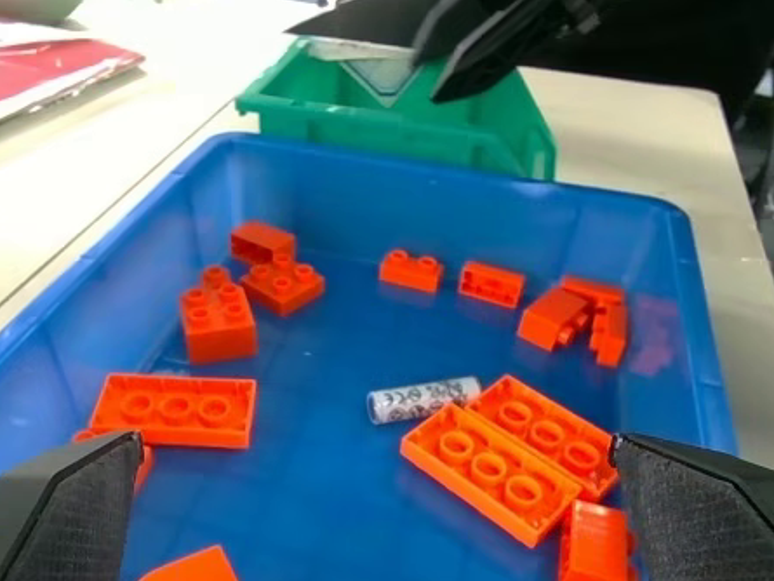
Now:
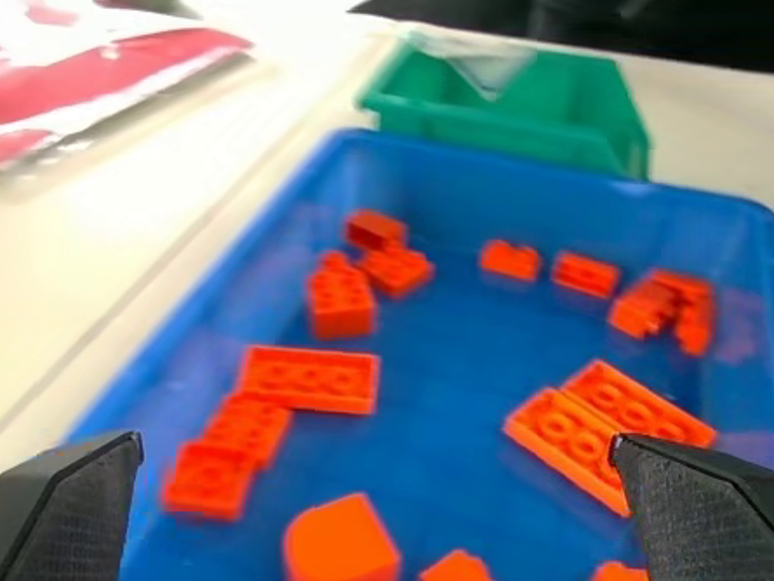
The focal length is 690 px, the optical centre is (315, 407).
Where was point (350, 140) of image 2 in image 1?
[227, 143]
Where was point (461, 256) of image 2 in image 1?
[359, 268]
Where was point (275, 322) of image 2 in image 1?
[143, 346]
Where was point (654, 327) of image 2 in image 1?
[565, 338]
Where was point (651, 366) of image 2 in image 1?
[563, 379]
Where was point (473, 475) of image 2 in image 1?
[366, 514]
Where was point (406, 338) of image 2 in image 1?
[293, 359]
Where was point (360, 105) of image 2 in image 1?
[241, 107]
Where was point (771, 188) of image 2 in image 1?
[679, 193]
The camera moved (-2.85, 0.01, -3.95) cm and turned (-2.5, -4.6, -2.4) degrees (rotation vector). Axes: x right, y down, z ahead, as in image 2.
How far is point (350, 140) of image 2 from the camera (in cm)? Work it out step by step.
Same point in image 1: (227, 143)
Lens distortion: small
Corrected for the turn = (227, 143) rotated by (2.5, 4.6, 2.4) degrees = (294, 107)
Parallax in x = 294 - 350 = -56 px
Pixels from centre = 294 - 315 = -21 px
Depth = (focal length × move right - pixels from centre × move ahead) / parallax = (690 × (-2.85) - (-21) × (-3.95)) / (-56) = (-1966.5 - 82.95) / (-56) = -2049.45 / (-56) = 36.6 cm
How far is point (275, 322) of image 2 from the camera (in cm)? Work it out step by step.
Same point in image 1: (143, 346)
Lens distortion: small
Corrected for the turn = (143, 346) rotated by (2.5, 4.6, 2.4) degrees = (203, 311)
Parallax in x = 203 - 275 = -72 px
Pixels from centre = 203 - 315 = -112 px
Depth = (focal length × move right - pixels from centre × move ahead) / parallax = (690 × (-2.85) - (-112) × (-3.95)) / (-72) = (-1966.5 - 442.4) / (-72) = -2408.9 / (-72) = 33.5 cm
